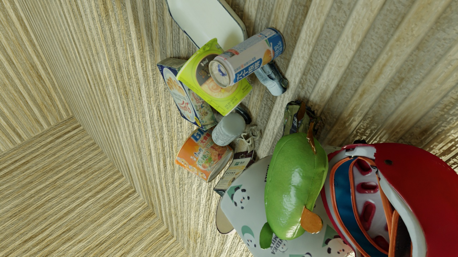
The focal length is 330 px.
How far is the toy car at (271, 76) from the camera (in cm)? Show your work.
Edge pixels: (263, 66), (282, 94)
Physical span ≈ 6.5 cm
Apparent span = sqrt((282 - 263)^2 + (94 - 66)^2) = 34 px
Depth = focal length * physical span / apparent span = 330 * 6.5 / 34 = 63.1 cm
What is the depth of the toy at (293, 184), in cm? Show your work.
Edge pixels: (303, 101), (288, 240)
Physical span ≈ 23.2 cm
Apparent span = sqrt((303 - 288)^2 + (240 - 101)^2) = 140 px
Depth = focal length * physical span / apparent span = 330 * 23.2 / 140 = 54.7 cm
